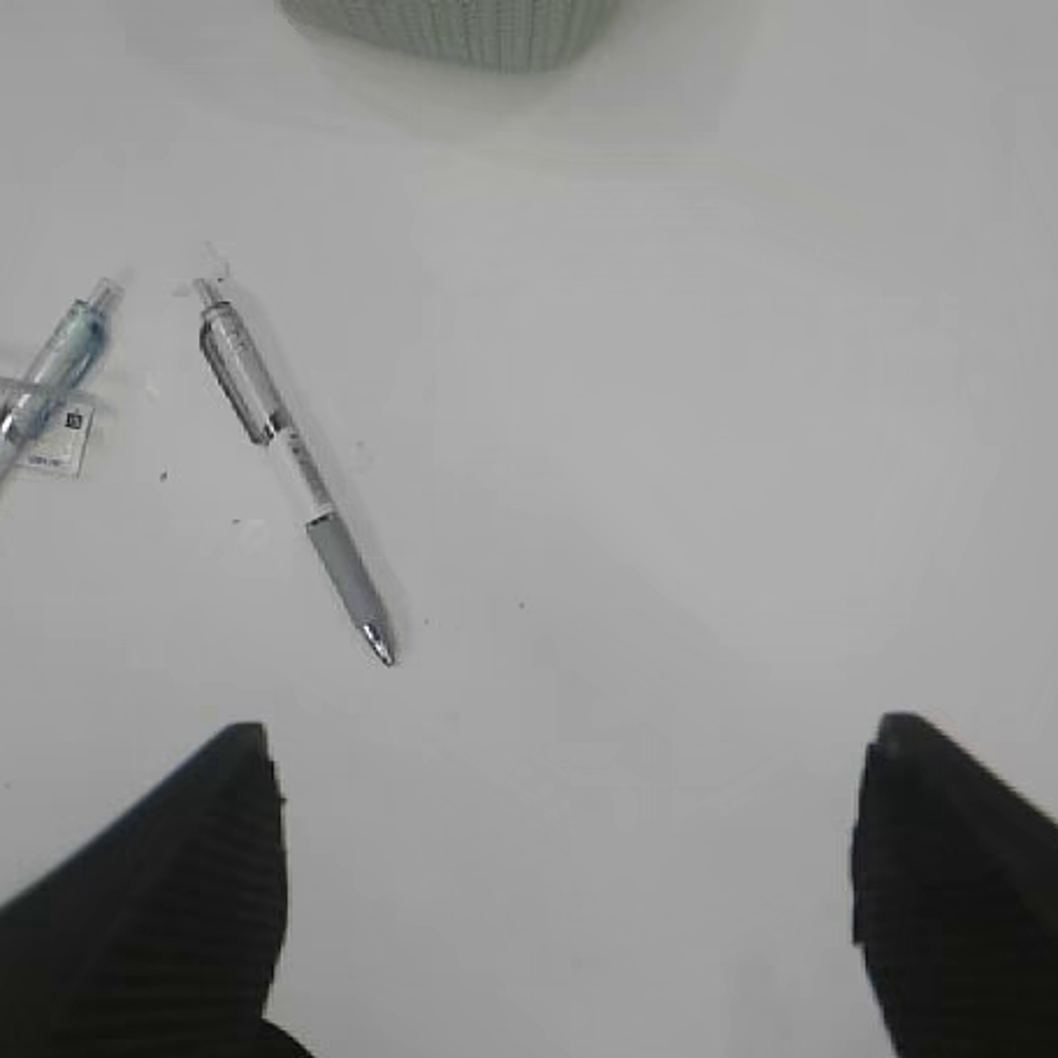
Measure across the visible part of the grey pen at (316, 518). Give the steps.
Real span ≈ 15.3 cm
Endpoints: (195, 281), (391, 665)
Span in pixels = √((391 - 195)² + (665 - 281)²) = 431 px
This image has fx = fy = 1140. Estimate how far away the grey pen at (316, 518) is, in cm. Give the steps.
Distance from the camera = focal length × real span / span in pixels = 1140 × 15.3 / 431 = 40.5 cm
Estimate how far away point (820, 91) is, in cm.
42.2
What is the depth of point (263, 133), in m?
0.41
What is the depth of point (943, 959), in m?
0.10
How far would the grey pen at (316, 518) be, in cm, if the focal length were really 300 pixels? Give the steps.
Distance from the camera = focal length × real span / span in pixels = 300 × 15.3 / 431 = 10.6 cm
